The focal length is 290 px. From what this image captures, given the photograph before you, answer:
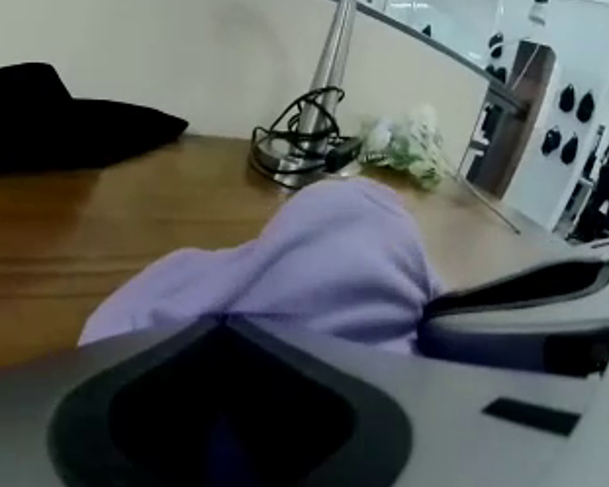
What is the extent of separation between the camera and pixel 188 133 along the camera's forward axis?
38.8 centimetres

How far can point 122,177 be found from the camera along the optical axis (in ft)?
0.78

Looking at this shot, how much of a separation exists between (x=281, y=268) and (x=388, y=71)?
1.783ft

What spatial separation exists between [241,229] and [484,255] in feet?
0.94

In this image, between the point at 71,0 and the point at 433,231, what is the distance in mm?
525

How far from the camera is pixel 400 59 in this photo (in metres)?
0.52

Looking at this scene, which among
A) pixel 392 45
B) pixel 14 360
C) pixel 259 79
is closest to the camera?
pixel 14 360

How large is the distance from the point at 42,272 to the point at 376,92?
1.921 ft

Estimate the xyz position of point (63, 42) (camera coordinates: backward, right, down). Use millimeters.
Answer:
(-221, -283, -239)

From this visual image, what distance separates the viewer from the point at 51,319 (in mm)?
112

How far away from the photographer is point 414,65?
0.55 metres

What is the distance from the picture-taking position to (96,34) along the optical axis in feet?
0.78

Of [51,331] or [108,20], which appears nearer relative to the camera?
[51,331]

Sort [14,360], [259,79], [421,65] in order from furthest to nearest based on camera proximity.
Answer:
[421,65] > [259,79] > [14,360]

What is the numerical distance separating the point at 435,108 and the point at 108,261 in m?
0.74

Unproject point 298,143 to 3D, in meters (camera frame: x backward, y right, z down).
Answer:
(-0.361, -0.004, -0.124)

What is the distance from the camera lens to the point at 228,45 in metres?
0.34

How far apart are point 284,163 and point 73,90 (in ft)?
0.96

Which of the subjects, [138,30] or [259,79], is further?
[259,79]

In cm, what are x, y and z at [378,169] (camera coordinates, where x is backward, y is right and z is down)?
(-51.6, 13.2, -12.4)

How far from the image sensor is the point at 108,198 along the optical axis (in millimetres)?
204

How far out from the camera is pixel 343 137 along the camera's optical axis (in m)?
0.37

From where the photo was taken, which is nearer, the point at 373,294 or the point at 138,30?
the point at 373,294
